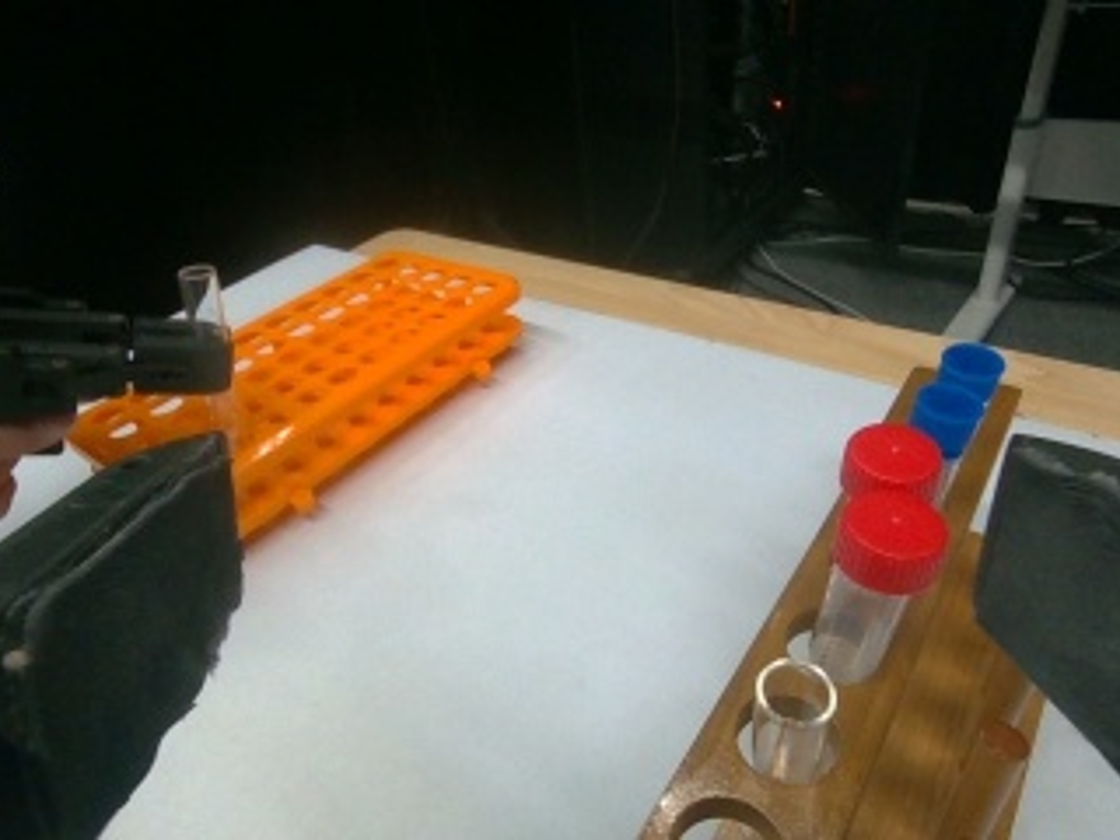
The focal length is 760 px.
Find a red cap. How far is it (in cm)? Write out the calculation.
Position in the image: (890, 526)
Edges: (878, 591), (902, 496)
Size in the image = √((902 - 878)² + (591 - 496)²) = 98 px
Real size ≈ 2.1 cm
Distance from the camera = focal length × real size / size in the image = 760 × 2.1 / 98 = 16.3 cm
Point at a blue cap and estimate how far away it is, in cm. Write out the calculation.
Position in the image: (946, 411)
Edges: (921, 391), (970, 435)
Size in the image = √((970 - 921)² + (435 - 391)²) = 66 px
Real size ≈ 1.7 cm
Distance from the camera = focal length × real size / size in the image = 760 × 1.7 / 66 = 19.6 cm
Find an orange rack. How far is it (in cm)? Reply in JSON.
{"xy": [362, 351], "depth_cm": 42.1}
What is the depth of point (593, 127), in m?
1.58
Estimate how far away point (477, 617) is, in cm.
31.8
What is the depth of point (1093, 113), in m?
1.57
